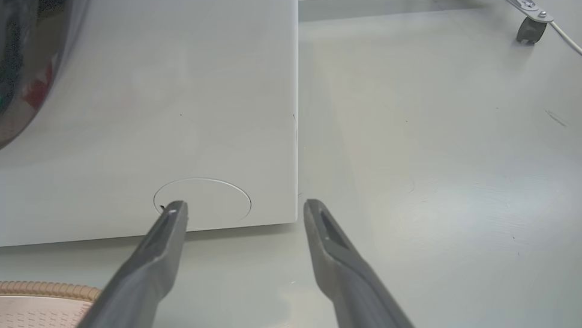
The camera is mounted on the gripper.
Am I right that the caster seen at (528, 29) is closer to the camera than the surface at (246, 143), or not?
no
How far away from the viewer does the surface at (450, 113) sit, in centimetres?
about 60 centimetres
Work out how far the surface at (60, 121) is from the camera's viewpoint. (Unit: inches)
about 10 inches
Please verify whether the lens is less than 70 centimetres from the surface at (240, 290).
yes
